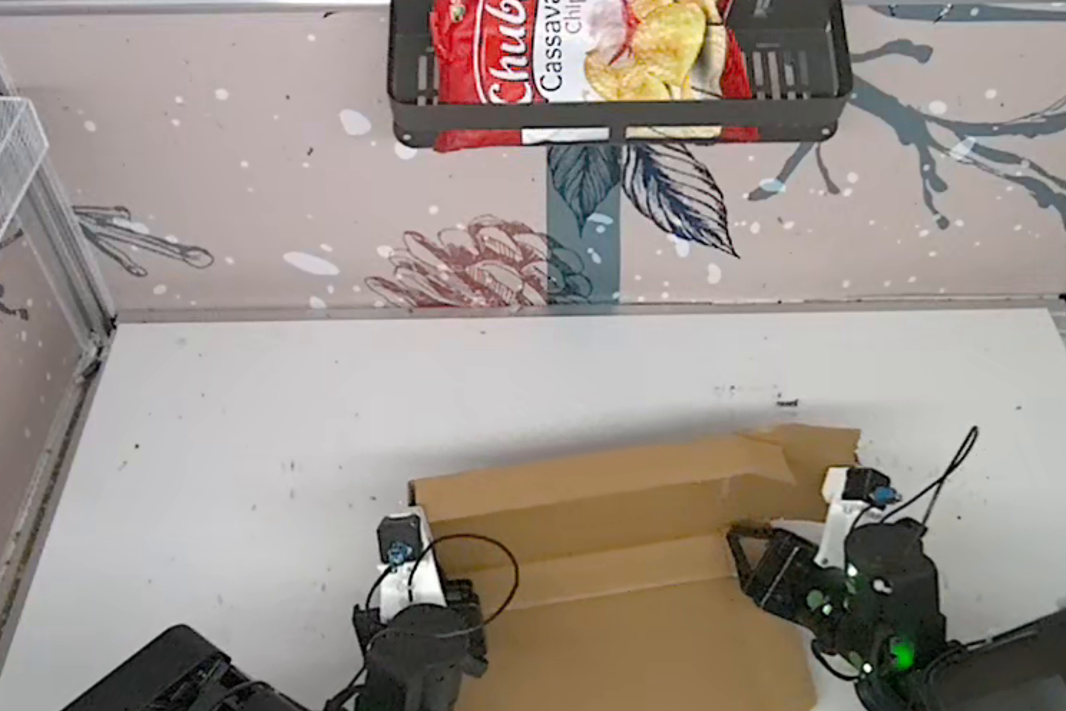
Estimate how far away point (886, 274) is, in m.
1.253
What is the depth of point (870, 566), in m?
0.761
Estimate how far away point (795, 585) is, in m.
0.875
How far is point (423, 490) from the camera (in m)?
0.858
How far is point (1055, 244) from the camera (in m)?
1.213
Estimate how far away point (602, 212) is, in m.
1.195
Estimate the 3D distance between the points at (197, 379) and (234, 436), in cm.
11.1
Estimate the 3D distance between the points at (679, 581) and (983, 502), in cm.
34.8
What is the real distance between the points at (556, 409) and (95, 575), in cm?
49.5
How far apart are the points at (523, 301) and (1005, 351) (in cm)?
56.8
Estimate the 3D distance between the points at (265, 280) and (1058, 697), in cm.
96.0
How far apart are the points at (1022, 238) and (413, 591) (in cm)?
84.7
